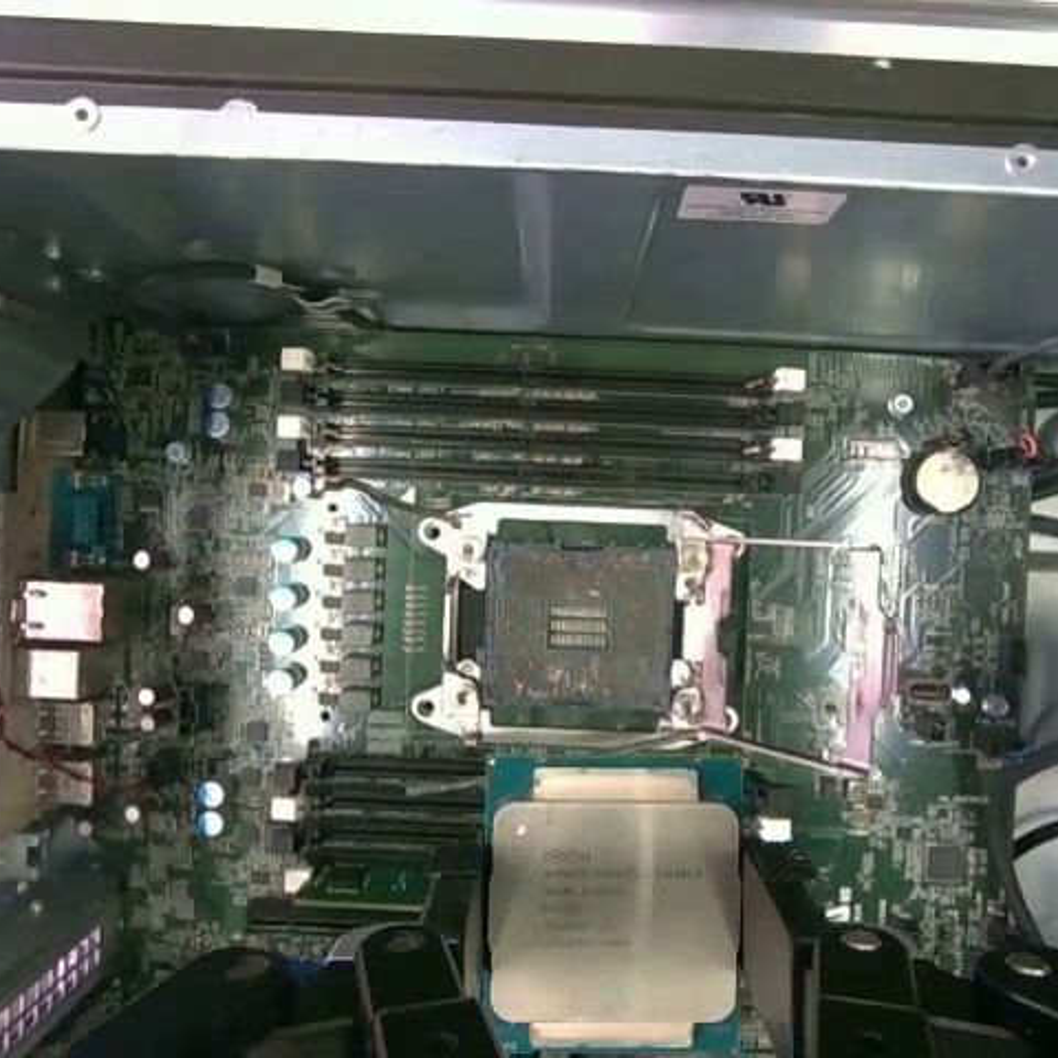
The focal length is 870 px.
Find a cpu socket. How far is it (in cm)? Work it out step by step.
Position in the image: (580, 611)
Opposite edges: (444, 620), (720, 630)
Span in the image = √((720 - 444)² + (630 - 620)²) = 276 px
Actual span ≈ 8.6 cm
Depth = focal length × actual span / span in the image = 870 × 8.6 / 276 = 27.1 cm
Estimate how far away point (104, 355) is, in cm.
27.8
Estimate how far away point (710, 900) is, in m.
0.144
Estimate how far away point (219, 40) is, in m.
0.127
